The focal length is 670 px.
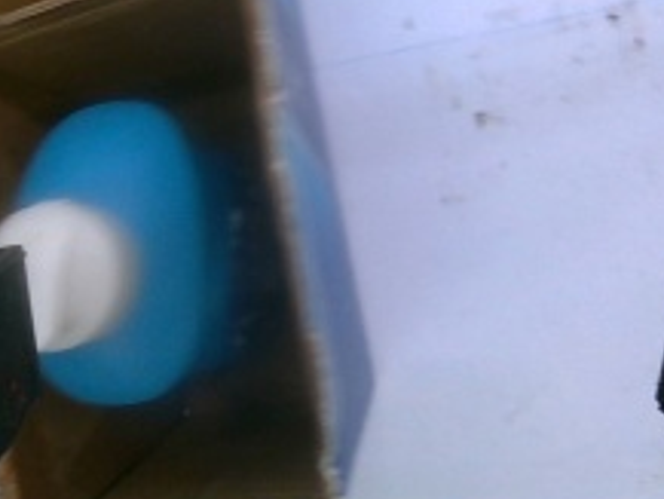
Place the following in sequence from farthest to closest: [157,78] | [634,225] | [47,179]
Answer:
[634,225] → [157,78] → [47,179]

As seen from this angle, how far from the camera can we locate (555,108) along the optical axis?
1.050ft

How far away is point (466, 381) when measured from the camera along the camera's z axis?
0.327 m

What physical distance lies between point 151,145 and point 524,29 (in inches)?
8.53

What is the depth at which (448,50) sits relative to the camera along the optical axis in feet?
1.060

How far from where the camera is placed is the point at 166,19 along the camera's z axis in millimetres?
206

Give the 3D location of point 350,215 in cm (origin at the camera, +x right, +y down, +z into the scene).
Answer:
(0.8, -1.7, 32.8)

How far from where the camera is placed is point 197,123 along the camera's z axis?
31.0 cm

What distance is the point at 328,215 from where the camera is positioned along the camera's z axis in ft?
0.948

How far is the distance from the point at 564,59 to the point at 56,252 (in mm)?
263

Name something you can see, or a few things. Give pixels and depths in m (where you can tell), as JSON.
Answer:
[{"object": "white cap", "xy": [74, 270], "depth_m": 0.141}, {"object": "blue bottle", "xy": [157, 258], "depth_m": 0.165}, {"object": "box", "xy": [304, 212]}]

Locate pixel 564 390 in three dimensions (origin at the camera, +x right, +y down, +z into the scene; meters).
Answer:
(0.108, 0.066, 0.323)

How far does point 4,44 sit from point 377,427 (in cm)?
23.7

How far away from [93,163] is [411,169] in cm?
19.0

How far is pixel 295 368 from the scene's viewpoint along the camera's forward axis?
32.0 cm

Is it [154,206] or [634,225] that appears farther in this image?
[634,225]

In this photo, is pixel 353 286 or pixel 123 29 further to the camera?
pixel 353 286

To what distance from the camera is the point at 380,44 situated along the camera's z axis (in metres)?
0.326
